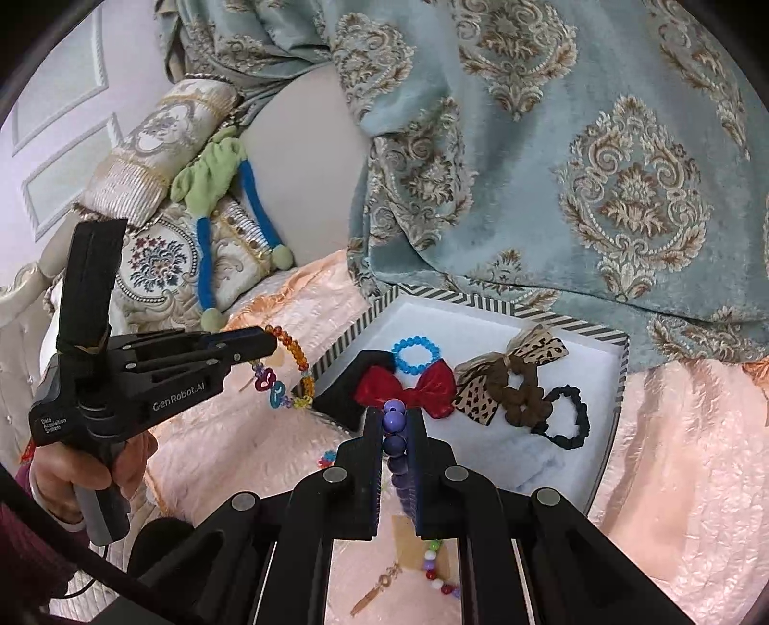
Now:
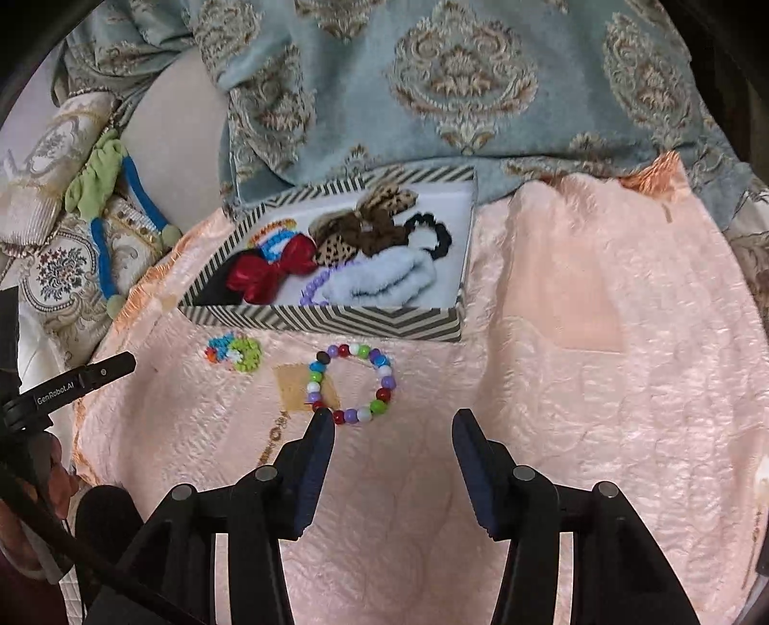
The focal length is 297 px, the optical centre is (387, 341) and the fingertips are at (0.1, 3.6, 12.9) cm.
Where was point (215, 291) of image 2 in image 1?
[339, 399]
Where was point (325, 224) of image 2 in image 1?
[473, 367]
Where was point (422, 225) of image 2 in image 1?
[567, 397]
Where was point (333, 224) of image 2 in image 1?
[481, 369]
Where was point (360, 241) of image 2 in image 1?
[504, 394]
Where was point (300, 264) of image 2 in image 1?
[439, 405]
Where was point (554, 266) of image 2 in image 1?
[661, 480]
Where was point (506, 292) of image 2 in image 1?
[618, 512]
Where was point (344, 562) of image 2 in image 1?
out of view
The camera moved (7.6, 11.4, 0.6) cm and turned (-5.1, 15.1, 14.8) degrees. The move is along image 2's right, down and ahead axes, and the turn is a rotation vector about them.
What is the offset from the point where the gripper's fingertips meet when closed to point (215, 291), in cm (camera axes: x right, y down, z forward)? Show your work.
Same point in image 1: (339, 399)
Lens distortion: too large to triangulate
Depth ≈ 28.9 cm
Right of the camera ≈ -19.3 cm
Down from the camera ≈ -5.6 cm
Offset = (right, down, depth) - fingertips = (-19.3, -5.6, 28.9) - (0.1, 3.6, 12.9) = (-19.4, -9.2, 16.0) cm
Between the fingers? no
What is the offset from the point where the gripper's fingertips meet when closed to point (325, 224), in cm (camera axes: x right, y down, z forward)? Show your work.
Same point in image 1: (473, 367)
Lens distortion: too large to triangulate
Depth ≈ 29.8 cm
Right of the camera ≈ -6.7 cm
Down from the camera ≈ -12.7 cm
Offset = (right, down, depth) - fingertips = (-6.7, -12.7, 29.8) - (0.1, 3.6, 12.9) = (-6.8, -16.3, 16.9) cm
Between the fingers? no
